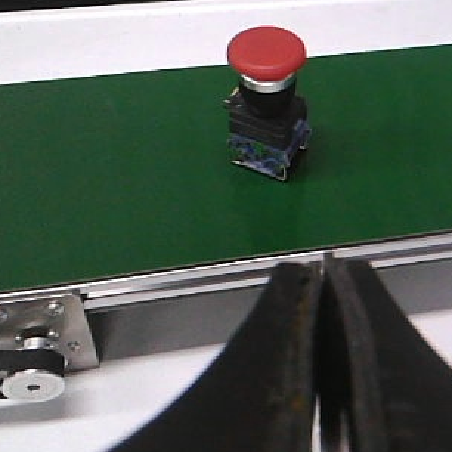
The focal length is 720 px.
How far away does the red button seen at [266, 53] sit from the point where this was shot? Round it.
Answer:
13 in.
Does the red button seen at [266, 53] measure less than 2 in from side to side?
Answer:
Yep.
